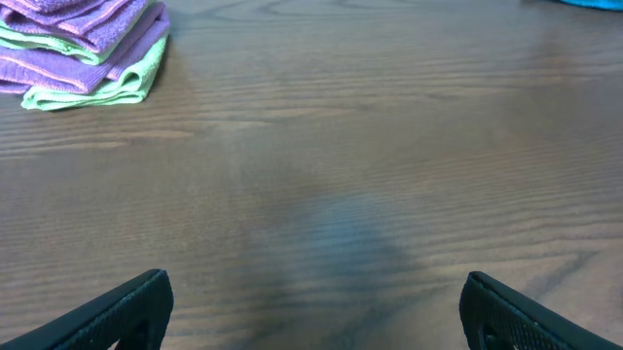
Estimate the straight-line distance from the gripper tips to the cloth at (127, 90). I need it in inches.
It measures 12.2 inches.

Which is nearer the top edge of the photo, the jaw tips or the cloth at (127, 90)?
The cloth at (127, 90) is closer to the top edge than the jaw tips.

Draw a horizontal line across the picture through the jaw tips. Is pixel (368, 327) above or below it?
Pixel (368, 327) appears below the jaw tips in the picture.

